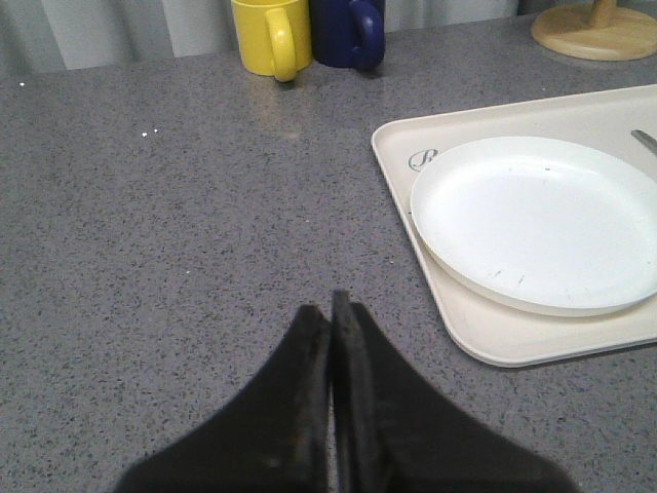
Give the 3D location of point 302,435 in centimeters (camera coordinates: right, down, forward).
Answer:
(-0.4, 2.8, 6.6)

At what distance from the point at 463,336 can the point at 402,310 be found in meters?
0.04

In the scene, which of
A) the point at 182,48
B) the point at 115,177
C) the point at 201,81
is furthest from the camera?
the point at 182,48

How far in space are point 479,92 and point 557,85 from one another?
83 mm

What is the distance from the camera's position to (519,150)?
1.429ft

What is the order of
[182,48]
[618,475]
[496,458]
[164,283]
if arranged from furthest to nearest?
[182,48]
[164,283]
[618,475]
[496,458]

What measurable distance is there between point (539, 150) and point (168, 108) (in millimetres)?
377

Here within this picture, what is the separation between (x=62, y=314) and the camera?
34.4cm

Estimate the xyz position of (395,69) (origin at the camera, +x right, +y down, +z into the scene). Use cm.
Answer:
(7.7, -18.0, 58.8)

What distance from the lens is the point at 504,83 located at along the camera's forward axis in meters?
0.55

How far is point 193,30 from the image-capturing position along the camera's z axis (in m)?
0.63

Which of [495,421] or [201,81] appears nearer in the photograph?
[495,421]

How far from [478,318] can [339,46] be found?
0.38 metres

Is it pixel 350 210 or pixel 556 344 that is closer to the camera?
pixel 556 344

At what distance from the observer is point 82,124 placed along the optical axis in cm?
53.3

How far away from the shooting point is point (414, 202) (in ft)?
1.25

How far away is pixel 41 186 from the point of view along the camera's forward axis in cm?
45.5

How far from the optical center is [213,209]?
0.42 metres

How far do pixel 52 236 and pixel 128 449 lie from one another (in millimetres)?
204

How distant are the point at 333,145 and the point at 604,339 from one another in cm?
27.7

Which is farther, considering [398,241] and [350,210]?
[350,210]

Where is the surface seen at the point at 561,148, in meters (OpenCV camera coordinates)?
(0.196, -0.064, 0.428)

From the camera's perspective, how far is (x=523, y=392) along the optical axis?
0.28 metres
